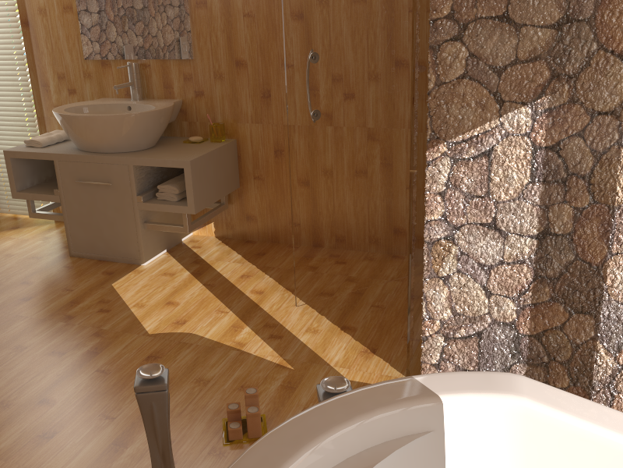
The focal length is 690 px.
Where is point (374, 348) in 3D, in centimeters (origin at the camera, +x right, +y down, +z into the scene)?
(24, 44, 267)

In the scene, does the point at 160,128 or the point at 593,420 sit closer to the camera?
the point at 593,420

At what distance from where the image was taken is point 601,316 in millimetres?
2053

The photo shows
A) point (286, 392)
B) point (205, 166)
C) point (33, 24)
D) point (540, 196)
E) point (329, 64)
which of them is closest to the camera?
point (540, 196)

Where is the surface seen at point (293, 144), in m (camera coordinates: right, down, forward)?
(-0.07, -0.35, 2.75)

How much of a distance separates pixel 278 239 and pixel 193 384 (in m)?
1.46

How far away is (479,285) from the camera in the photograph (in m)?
2.15

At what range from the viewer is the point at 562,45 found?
1.85 meters

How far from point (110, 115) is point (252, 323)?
4.16 ft

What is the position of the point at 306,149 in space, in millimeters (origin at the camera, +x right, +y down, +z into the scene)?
(-21, -340, 2788)

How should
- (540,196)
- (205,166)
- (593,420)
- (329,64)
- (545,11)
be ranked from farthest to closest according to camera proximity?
(205,166) → (329,64) → (540,196) → (545,11) → (593,420)

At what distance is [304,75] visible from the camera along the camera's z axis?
269 cm

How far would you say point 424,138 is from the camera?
207 centimetres

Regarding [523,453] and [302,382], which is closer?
[523,453]

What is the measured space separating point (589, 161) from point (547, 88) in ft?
0.76

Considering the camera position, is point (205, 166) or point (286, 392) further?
point (205, 166)

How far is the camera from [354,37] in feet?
9.04

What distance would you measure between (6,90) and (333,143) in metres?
2.36

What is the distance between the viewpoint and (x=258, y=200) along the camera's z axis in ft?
12.4

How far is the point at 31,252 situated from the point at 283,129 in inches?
61.5

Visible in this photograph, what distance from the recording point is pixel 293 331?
2815 millimetres

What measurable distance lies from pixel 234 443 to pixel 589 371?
43.8 inches

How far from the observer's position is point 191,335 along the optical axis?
9.24 feet
